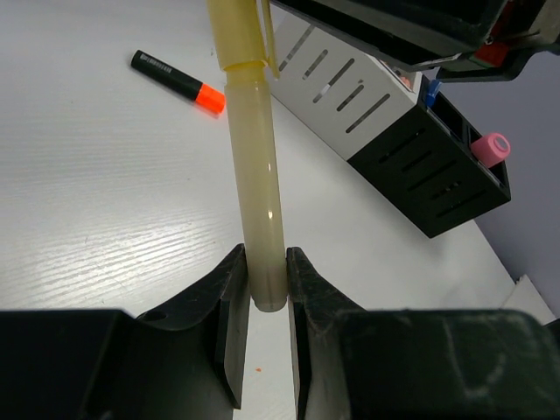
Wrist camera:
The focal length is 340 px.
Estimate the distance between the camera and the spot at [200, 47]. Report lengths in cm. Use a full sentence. The range from the camera to the spot at [200, 47] is 43.6 cm.
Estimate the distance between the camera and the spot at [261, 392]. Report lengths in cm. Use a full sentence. The range from the camera to the spot at [261, 392] is 27.0 cm.
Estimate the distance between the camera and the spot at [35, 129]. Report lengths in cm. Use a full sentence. The range from the camera to the spot at [35, 129] is 26.6 cm.
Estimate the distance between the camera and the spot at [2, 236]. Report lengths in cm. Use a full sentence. The range from the camera to the spot at [2, 236] is 22.2 cm.
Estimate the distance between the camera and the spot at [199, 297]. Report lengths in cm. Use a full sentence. The range from the camera to the spot at [199, 297] is 8.8 cm.
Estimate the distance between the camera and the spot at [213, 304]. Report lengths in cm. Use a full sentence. The range from the camera to the spot at [213, 304] is 8.2 cm.
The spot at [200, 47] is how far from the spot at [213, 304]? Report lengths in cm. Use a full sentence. The 3D distance between the spot at [213, 304] and the spot at [200, 47] comes to 43.5 cm.
